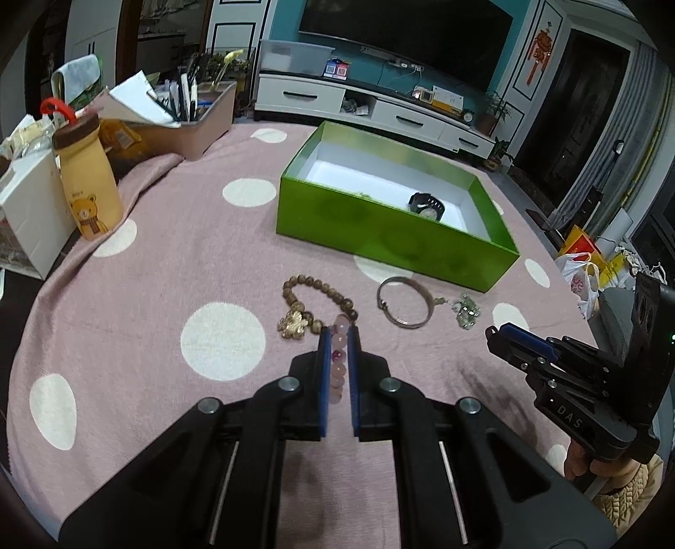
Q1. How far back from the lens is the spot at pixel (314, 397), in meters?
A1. 0.076

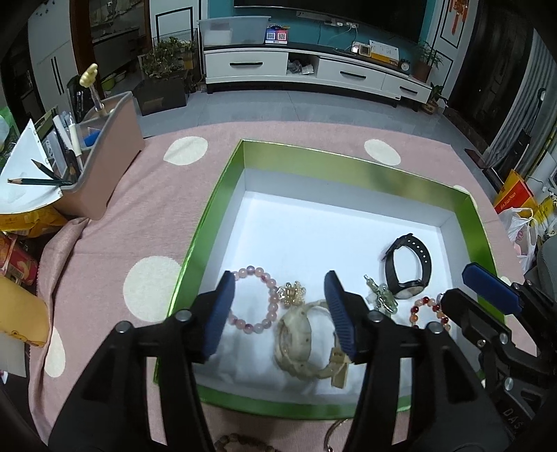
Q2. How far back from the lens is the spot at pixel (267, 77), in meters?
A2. 1.330

